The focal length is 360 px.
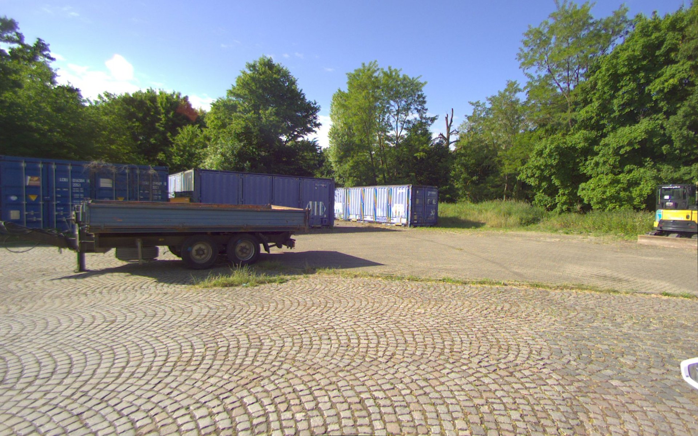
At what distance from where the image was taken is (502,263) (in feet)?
30.5

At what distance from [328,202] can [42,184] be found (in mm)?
11614

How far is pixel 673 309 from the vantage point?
5394 millimetres

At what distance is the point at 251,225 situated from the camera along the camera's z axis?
8448mm

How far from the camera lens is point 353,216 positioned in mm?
27320

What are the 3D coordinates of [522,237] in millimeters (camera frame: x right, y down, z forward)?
(7565, 725, 15797)

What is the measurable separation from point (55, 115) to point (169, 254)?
30194 millimetres

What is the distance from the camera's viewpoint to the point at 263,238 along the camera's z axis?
8793 millimetres

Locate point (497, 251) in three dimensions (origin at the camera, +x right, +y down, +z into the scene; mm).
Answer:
(4703, 957, 11522)

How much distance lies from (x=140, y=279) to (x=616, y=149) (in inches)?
1194

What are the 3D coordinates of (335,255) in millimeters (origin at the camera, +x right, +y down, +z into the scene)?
(-442, 944, 10001)

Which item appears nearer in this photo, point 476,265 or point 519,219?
point 476,265

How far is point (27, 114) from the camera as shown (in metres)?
27.3

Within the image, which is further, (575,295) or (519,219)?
(519,219)

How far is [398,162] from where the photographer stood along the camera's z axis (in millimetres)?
41228

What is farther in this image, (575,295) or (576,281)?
(576,281)

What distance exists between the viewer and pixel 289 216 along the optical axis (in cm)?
903

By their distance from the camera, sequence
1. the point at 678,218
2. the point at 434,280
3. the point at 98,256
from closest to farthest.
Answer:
the point at 434,280, the point at 98,256, the point at 678,218

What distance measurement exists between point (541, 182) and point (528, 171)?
1.50m

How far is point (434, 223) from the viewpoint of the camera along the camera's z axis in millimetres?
22543

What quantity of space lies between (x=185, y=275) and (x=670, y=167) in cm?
2922

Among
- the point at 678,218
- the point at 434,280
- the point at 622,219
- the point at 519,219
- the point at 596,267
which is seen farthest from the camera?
the point at 519,219

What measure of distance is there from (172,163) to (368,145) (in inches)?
739
